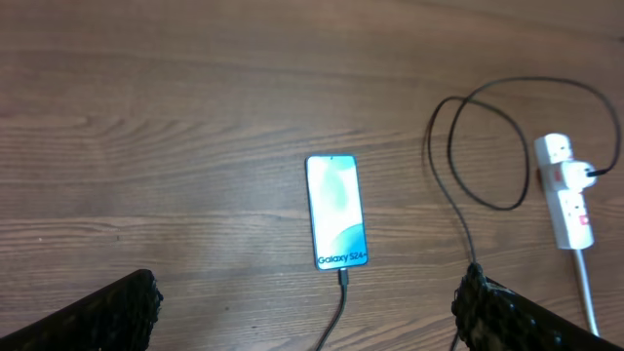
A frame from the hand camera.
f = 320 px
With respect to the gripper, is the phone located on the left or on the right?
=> Right.
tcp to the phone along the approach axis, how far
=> About 304 mm.
